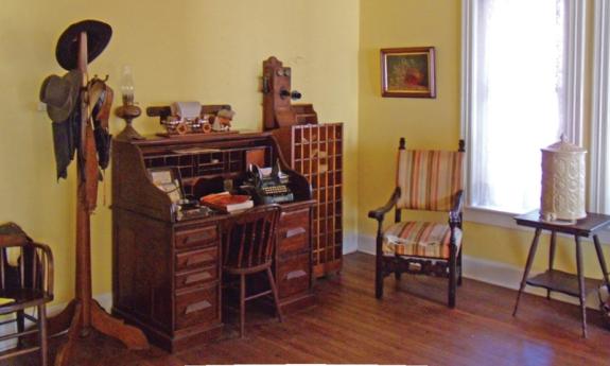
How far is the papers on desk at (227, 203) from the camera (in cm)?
403.9
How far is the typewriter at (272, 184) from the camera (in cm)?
427.3
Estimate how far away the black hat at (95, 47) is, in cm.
364.1
